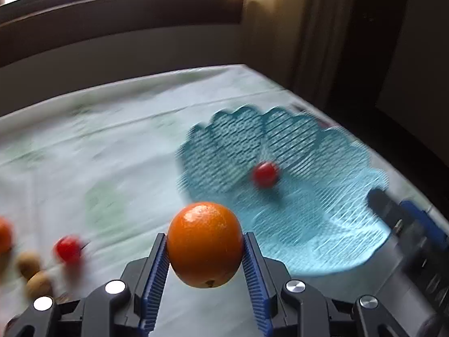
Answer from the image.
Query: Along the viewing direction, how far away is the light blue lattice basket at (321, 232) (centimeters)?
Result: 22.7 centimeters
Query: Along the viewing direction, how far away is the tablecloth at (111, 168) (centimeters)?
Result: 27.8 centimeters
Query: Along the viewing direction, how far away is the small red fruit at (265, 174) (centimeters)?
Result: 25.6 centimeters
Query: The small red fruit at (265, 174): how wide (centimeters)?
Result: 3.1 centimeters
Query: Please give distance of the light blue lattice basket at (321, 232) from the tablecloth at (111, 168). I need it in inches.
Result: 9.5 inches
